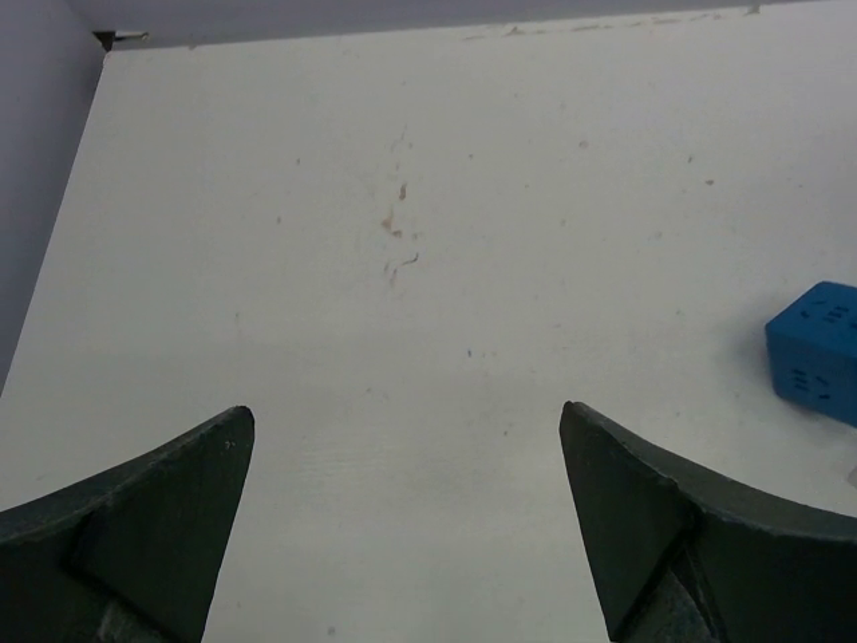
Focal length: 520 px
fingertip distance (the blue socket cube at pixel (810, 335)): 11.1 inches
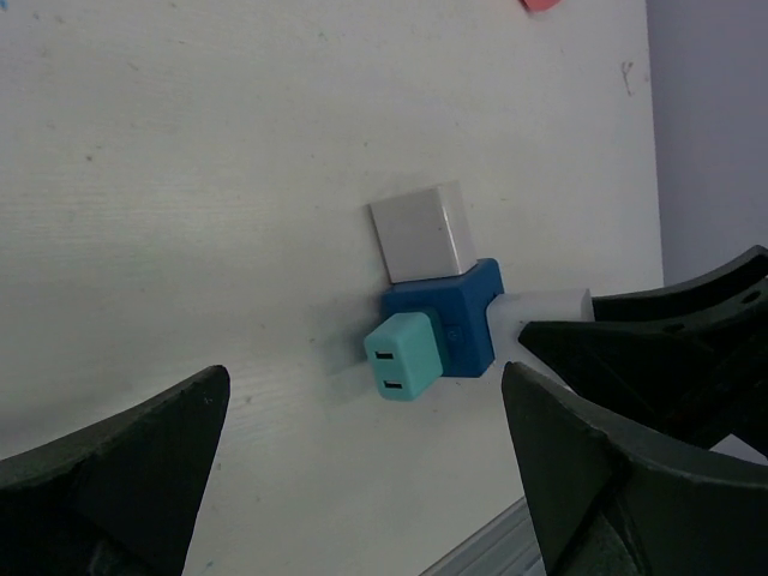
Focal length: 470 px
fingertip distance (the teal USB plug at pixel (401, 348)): 4.0 inches
